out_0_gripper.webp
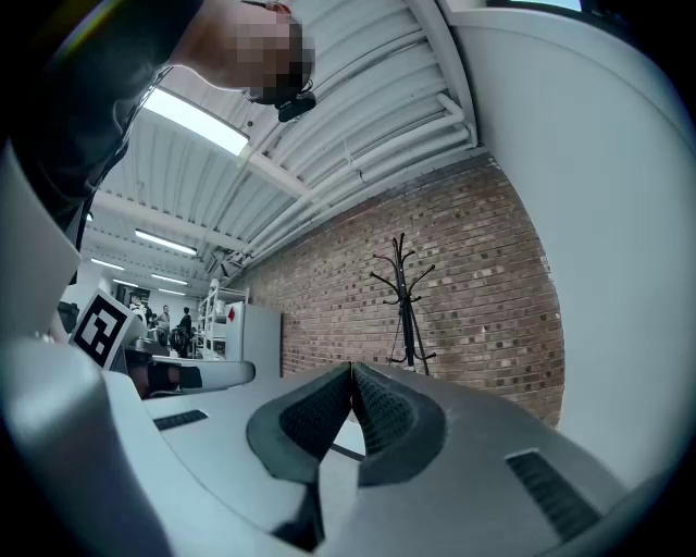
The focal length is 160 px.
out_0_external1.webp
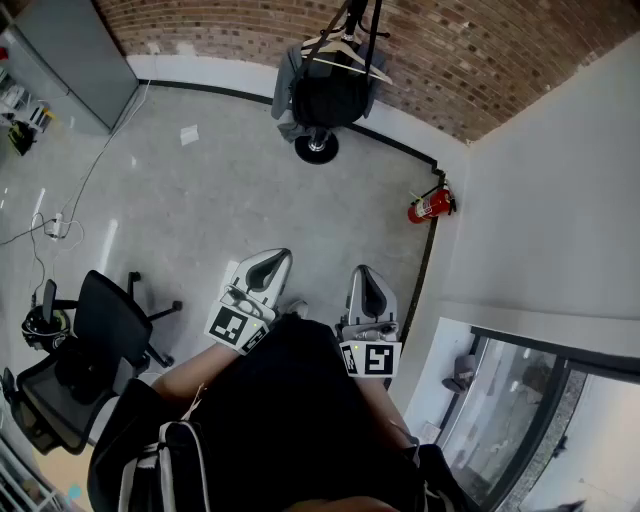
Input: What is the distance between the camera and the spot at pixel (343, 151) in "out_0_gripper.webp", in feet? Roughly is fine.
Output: 5
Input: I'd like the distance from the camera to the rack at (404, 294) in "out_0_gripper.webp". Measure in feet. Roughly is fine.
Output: 3
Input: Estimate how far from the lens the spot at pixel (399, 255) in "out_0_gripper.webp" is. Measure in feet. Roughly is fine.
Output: 3
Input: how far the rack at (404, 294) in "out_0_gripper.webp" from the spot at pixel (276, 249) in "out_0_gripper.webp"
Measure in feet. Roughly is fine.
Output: 8
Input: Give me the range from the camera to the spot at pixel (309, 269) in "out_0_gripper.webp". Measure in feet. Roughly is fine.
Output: 6
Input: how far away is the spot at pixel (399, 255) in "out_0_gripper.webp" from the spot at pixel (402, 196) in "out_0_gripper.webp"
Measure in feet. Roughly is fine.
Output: 3
